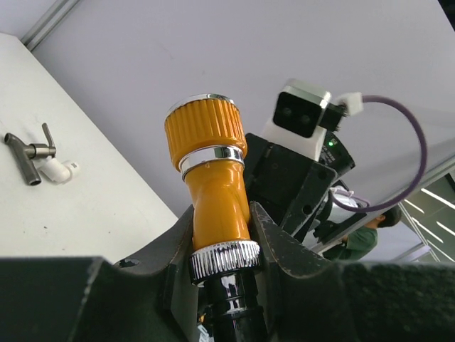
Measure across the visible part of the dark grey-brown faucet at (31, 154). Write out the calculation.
Physical size ≈ 7.0 cm
Opposite edges: (17, 160), (54, 146)
Size in the image = √((54 - 17)² + (160 - 146)²) = 40 px
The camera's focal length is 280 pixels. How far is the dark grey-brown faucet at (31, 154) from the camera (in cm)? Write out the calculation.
Distance from the camera = focal length · physical size / size in the image = 280 · 7.0 / 40 = 49.0 cm
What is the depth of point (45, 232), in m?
0.456
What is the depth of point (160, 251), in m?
0.083
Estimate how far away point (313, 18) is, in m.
0.727
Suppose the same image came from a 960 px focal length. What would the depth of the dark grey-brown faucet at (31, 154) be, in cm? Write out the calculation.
Distance from the camera = focal length · physical size / size in the image = 960 · 7.0 / 40 = 168.0 cm
